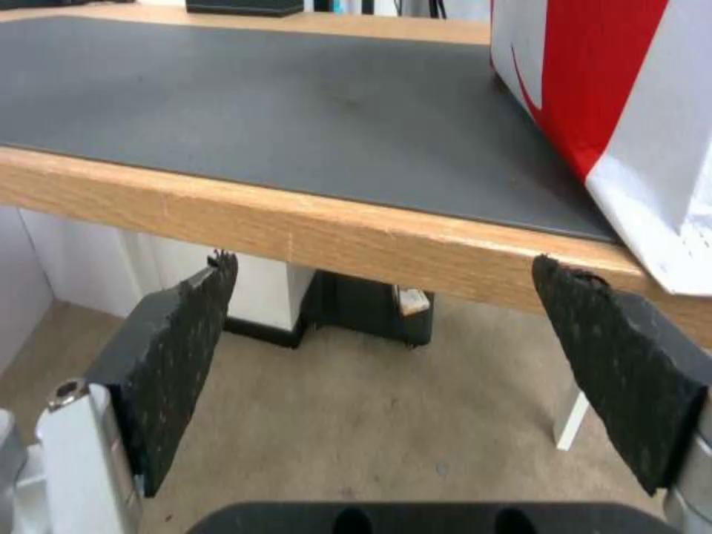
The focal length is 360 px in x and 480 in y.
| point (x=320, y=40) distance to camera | 51.0 cm |
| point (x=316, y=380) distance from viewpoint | 112.0 cm |
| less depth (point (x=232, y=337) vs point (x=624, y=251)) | Point (x=624, y=251) |
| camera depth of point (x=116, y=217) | 22.9 cm |
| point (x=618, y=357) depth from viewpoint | 9.1 cm |
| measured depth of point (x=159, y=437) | 8.0 cm |
